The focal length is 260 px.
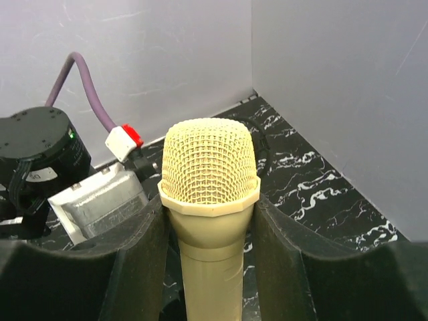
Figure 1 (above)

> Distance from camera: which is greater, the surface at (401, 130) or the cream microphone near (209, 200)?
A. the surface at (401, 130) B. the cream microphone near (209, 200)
A.
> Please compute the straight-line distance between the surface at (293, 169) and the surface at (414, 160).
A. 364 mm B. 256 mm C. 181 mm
B.
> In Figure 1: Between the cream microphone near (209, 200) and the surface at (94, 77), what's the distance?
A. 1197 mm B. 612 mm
B.
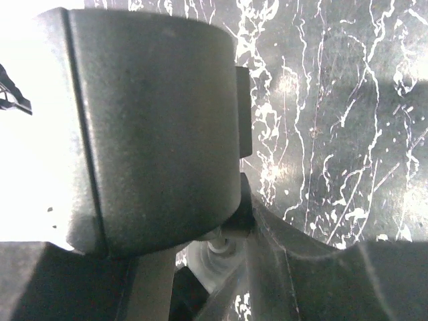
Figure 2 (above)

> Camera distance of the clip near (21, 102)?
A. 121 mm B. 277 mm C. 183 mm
B.
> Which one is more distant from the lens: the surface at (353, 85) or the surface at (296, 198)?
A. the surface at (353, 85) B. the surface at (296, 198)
B.
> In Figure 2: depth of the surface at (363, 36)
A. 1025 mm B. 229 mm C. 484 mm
B.
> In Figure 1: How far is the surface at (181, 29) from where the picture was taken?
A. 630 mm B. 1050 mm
A.
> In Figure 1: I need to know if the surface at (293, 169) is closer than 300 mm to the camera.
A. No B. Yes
A.
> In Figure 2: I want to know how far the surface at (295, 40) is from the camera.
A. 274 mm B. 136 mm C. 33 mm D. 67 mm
A.
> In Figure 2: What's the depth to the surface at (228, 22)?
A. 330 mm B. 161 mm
A.
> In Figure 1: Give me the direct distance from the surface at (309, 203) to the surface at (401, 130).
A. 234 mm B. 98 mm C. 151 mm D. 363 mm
A.
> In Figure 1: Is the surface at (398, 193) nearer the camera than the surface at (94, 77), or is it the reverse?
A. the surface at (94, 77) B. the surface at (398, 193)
B.
